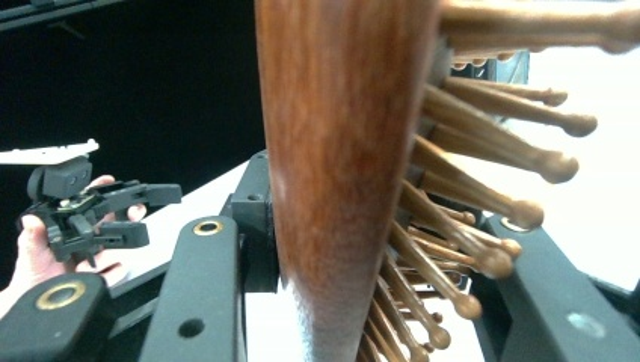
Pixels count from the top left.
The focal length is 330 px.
**Distance of point (86, 110) from the lens, in millimetres? Just the number.**
1022

**Is point (35, 85) less than 2000 millimetres away from where the picture was taken?**
yes

**Now find how far point (35, 85) is from point (118, 276). (Unit: millimetres) Just the number.**
885

**closest to cam between point (133, 122) and point (71, 205)?**
point (71, 205)

